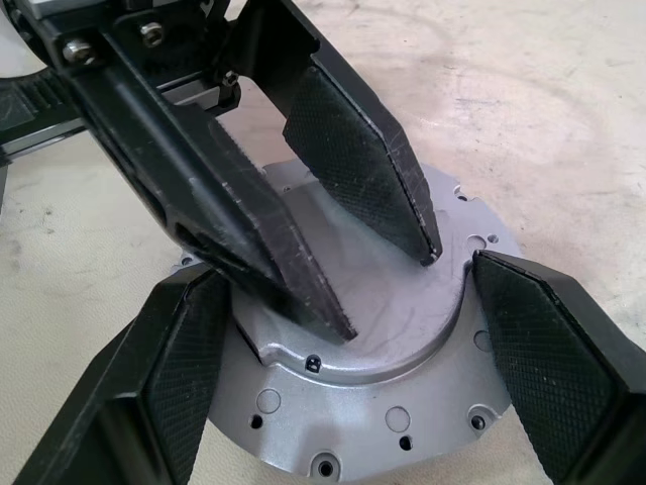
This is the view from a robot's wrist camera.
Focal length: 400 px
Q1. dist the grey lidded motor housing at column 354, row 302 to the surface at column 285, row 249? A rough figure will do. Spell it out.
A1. three centimetres

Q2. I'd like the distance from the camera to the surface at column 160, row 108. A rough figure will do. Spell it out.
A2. seven centimetres

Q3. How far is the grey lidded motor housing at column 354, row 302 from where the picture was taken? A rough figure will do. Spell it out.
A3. nine centimetres

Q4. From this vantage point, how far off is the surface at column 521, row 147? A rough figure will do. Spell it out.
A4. sixteen centimetres

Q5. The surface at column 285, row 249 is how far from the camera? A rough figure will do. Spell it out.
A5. six centimetres

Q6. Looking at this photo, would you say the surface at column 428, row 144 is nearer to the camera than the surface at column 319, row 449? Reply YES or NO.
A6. NO

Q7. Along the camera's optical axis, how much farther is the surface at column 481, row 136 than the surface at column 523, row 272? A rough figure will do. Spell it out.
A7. nine centimetres

